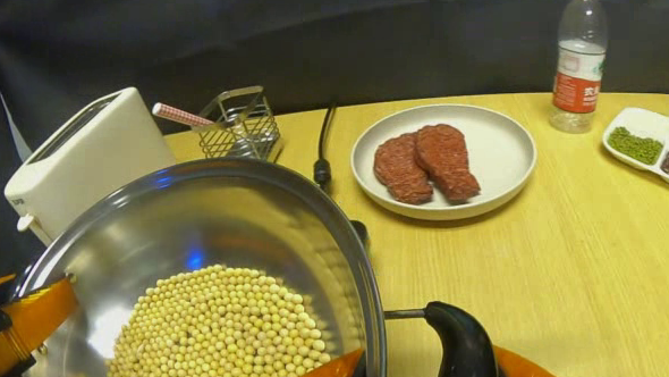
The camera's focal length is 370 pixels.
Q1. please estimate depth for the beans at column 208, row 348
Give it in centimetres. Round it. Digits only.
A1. 20

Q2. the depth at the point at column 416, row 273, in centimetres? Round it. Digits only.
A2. 29

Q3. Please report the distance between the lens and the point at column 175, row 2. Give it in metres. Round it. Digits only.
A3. 0.48

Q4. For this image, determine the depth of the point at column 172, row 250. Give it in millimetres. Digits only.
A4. 255

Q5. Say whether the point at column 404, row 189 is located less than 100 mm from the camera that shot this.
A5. nope

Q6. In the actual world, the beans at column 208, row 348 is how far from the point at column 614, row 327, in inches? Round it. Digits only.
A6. 11

